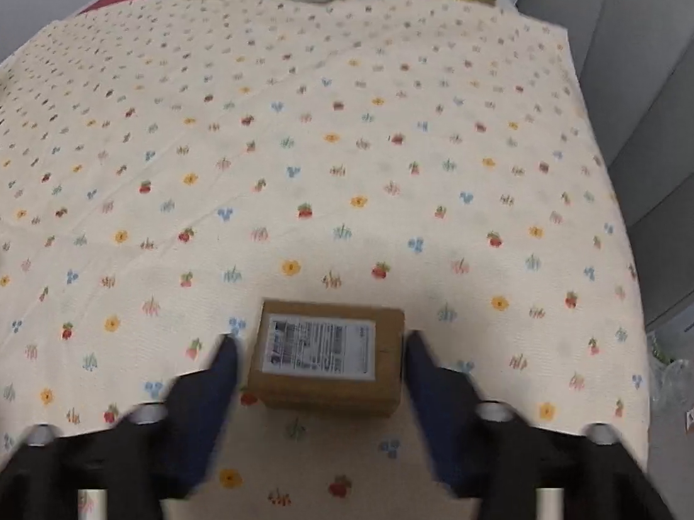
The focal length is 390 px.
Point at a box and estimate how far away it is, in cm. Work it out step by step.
Location: (321, 358)
Edge pixels: (253, 353), (401, 363)
Span in the image = √((401 - 253)² + (363 - 353)²) = 148 px
Real span ≈ 4.5 cm
Distance = focal length × real span / span in the image = 390 × 4.5 / 148 = 11.9 cm
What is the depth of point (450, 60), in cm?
27.3
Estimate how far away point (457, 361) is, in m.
0.137
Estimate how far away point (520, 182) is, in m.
0.192
